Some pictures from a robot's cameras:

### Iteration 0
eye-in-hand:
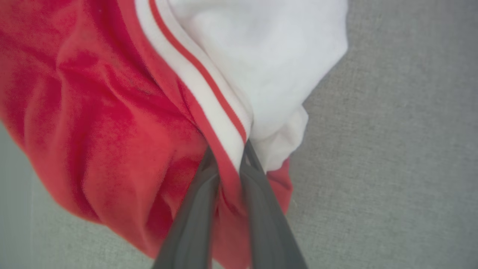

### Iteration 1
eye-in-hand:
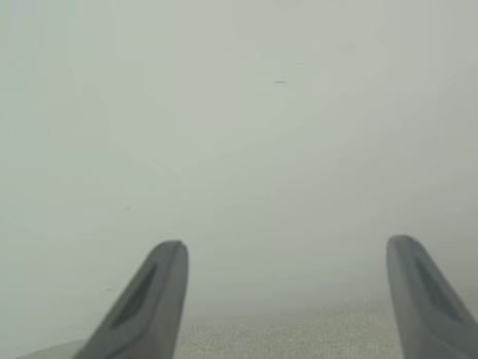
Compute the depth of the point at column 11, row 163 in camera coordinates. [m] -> Approx. 0.632 meters.
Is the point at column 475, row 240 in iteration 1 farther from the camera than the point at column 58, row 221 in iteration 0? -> Yes.
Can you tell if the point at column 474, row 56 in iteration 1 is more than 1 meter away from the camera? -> No.
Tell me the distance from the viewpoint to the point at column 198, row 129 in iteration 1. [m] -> Approx. 0.575 meters.
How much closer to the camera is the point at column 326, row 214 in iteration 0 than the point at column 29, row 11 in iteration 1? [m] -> 0.445 meters.
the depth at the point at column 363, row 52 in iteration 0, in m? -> Approx. 0.113 meters.
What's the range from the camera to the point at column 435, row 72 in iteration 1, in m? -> Approx. 0.508 meters.
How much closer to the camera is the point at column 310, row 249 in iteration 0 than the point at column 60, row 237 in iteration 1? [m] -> 0.532 meters.
